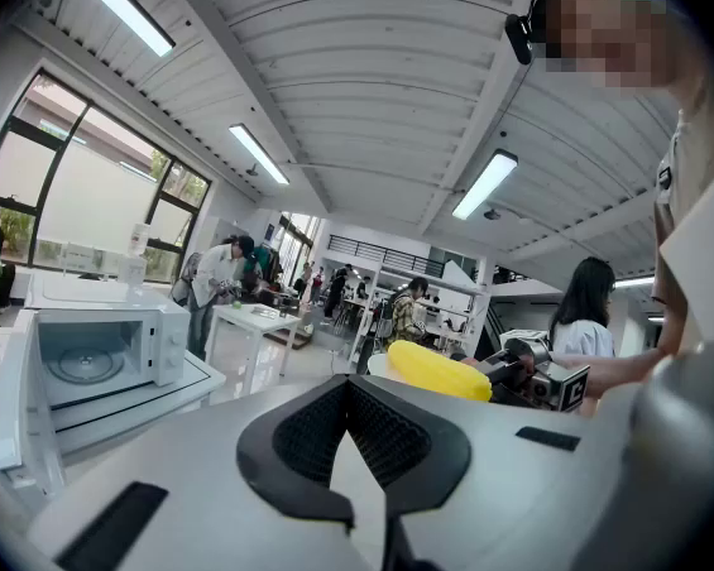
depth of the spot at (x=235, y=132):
4.8 feet
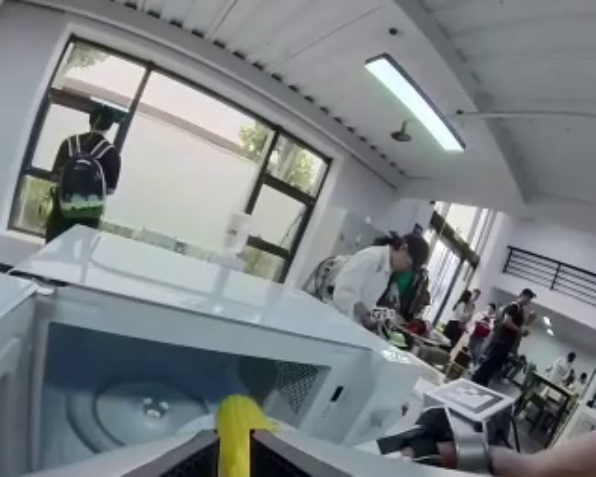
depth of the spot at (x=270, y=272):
13.5 feet
